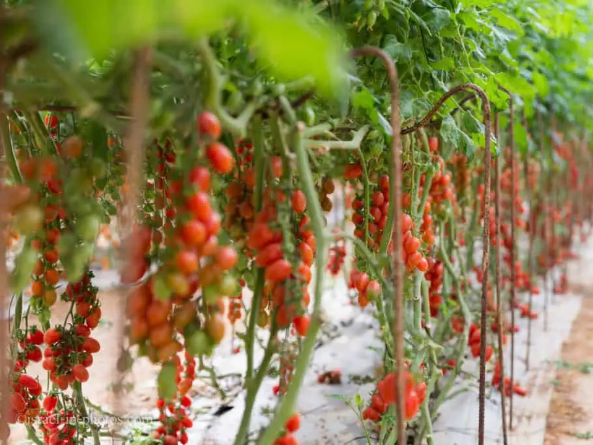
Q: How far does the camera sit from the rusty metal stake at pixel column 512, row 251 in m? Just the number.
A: 2.47
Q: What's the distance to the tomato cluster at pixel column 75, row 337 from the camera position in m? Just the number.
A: 1.73
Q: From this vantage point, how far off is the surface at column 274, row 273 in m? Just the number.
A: 1.41
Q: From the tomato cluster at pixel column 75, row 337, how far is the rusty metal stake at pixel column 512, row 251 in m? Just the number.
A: 1.18
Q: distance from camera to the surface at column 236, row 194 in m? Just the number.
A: 1.50
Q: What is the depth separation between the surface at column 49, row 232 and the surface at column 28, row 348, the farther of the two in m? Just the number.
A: 0.26
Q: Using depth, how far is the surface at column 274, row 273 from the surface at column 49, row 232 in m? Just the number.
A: 0.41
